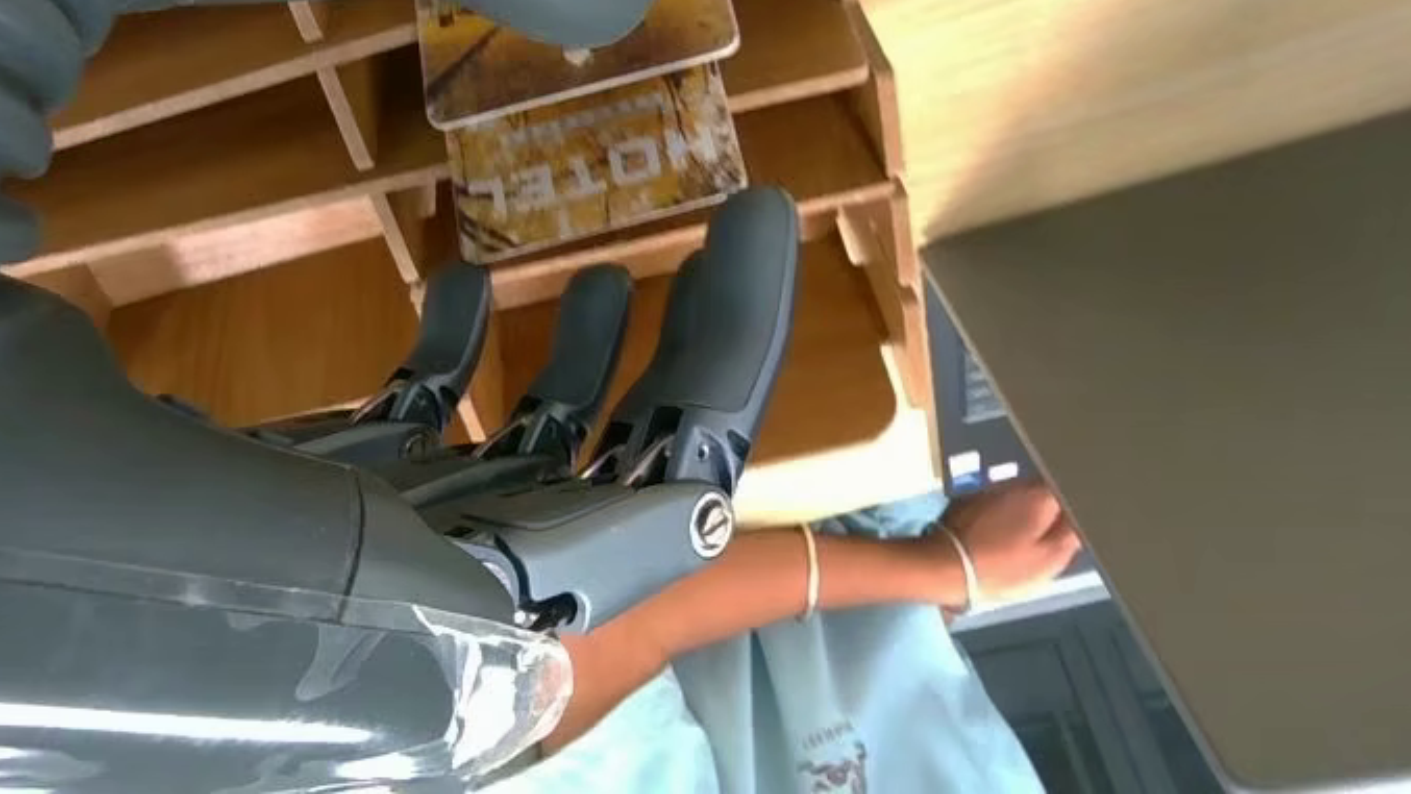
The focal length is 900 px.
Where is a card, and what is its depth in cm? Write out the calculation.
Location: (597, 163)
Edges: (457, 200), (733, 128)
Span in pixels = √((733 − 457)² + (200 − 128)²) = 285 px
Physical span ≈ 5.4 cm
Depth = focal length × physical span ÷ span in pixels = 900 × 5.4 ÷ 285 = 17.1 cm
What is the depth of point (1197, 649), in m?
0.184
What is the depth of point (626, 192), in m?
0.165
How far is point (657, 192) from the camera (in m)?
0.163
